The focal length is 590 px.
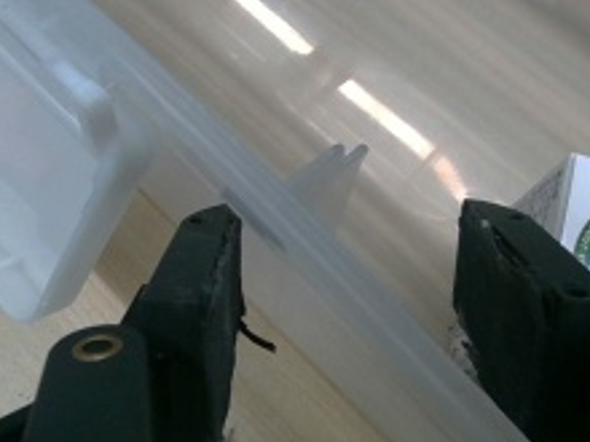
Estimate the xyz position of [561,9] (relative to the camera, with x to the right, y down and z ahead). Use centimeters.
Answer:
(10.1, -8.0, 21.7)

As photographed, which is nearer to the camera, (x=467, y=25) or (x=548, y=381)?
(x=548, y=381)

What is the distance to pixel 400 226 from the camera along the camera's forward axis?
187mm

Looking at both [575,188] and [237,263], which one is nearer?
[237,263]

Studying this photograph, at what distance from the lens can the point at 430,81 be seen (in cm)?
20.5

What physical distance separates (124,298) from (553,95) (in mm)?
161

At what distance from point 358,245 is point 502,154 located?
0.060m

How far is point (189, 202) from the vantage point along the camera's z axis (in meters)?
0.180

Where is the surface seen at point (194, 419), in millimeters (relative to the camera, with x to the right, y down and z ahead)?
(-13, 26, 75)

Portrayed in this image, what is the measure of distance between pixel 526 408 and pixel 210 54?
164mm

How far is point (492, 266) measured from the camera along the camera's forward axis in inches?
3.46

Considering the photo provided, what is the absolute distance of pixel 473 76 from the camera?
0.676 feet

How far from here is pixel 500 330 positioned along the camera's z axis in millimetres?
85

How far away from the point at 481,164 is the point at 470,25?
0.185 feet

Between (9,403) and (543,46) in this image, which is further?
(543,46)

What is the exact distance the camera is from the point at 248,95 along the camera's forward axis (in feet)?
0.657

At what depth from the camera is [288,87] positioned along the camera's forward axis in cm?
20.2

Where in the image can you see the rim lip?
(323, 255)
